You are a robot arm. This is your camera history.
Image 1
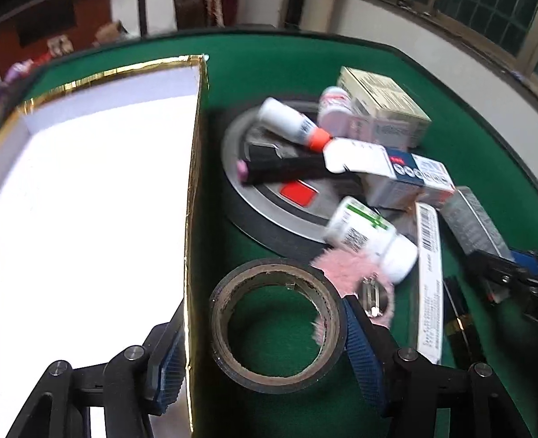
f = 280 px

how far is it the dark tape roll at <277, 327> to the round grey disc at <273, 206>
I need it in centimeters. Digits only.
8.4
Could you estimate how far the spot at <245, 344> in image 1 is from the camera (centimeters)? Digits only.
13.7
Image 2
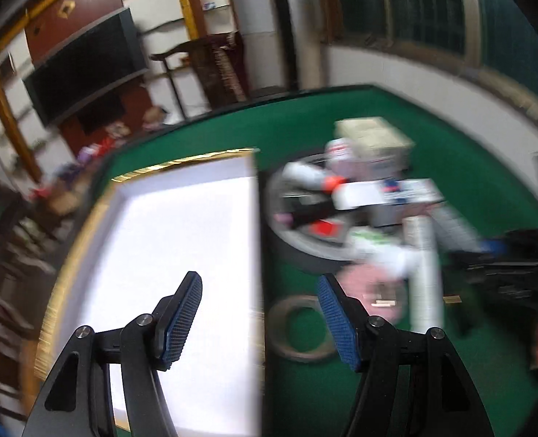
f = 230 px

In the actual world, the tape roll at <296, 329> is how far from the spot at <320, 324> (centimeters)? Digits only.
2.0
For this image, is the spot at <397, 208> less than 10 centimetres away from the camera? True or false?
false
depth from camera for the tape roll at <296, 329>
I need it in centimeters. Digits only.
16.6
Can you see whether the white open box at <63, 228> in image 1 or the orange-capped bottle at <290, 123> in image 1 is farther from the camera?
orange-capped bottle
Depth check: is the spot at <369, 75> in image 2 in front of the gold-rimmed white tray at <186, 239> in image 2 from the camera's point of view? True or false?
false
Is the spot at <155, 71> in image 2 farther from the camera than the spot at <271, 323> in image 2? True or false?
true
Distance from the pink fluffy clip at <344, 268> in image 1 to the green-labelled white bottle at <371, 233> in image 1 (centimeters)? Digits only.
2.9
